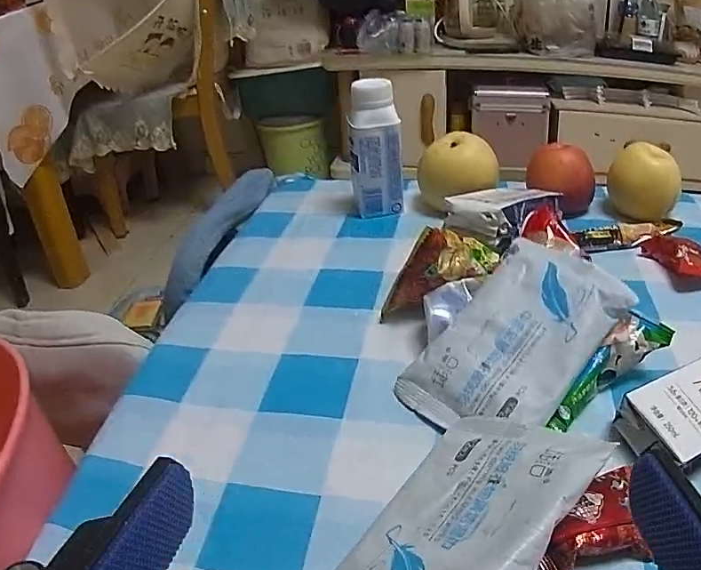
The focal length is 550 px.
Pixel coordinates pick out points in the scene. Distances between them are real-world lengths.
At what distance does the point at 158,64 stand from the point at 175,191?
2.051 feet

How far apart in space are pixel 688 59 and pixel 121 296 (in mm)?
1760

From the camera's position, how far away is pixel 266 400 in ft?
1.116

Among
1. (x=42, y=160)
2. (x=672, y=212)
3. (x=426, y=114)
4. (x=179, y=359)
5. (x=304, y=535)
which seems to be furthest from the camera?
(x=426, y=114)

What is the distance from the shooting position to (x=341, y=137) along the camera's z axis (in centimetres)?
161.0

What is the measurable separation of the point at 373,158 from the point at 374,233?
72mm

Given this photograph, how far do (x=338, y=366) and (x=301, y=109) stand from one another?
1.382m

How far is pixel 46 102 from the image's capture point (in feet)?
3.808

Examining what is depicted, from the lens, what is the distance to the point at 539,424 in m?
0.278

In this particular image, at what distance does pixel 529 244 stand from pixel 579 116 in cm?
120.9

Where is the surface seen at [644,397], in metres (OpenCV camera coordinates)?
(0.159, 0.061, 0.261)

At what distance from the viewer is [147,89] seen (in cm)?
137.5

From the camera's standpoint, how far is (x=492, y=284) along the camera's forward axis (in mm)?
335

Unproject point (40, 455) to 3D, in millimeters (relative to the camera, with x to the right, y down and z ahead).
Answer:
(-187, 98, 275)

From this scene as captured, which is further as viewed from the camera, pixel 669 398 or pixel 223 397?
pixel 223 397

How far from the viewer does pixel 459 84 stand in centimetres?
144.7

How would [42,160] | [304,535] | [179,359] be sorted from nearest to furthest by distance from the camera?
[304,535] < [179,359] < [42,160]

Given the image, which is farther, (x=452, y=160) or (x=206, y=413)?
(x=452, y=160)

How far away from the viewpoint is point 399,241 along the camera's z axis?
19.72 inches

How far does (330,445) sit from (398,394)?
5.4 centimetres

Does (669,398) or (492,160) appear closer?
(669,398)

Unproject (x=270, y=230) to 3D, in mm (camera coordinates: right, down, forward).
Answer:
(-81, -55, 544)

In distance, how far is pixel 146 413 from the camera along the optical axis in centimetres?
33.8
